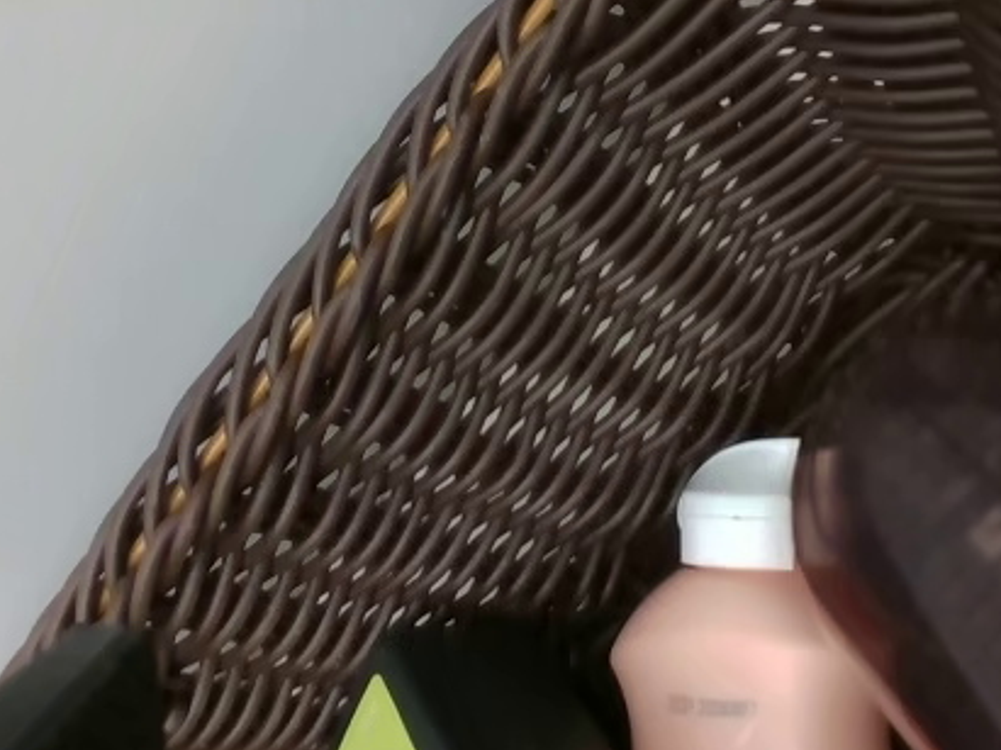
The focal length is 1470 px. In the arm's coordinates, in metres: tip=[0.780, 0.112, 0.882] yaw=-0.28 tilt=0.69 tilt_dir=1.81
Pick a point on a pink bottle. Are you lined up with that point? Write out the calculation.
Pink bottle: at (753, 739)
Going straight down, the gripper lands at: (877, 628)
Offset right in the image ~ -0.018 m
Offset up in the image ~ -0.016 m
Image right, in the arm's axes = (cos(yaw), sin(yaw)) = (cos(-0.28), sin(-0.28)) = (0.961, -0.276)
Image up, in the arm's axes = (-sin(yaw), cos(yaw)) = (0.276, 0.961)
Move = offset right * image right + offset up * image up = -0.018 * (0.961, -0.276) + (-0.016) * (0.276, 0.961) = (-0.022, -0.010) m
Goal = tip + move = (0.780, 0.112) + (-0.022, -0.010) = (0.758, 0.102) m
Length of the move = sqrt((-0.022)**2 + (-0.010)**2) = 0.024 m
Lined up (within 0.02 m)? 0.024 >= 0.02, so no
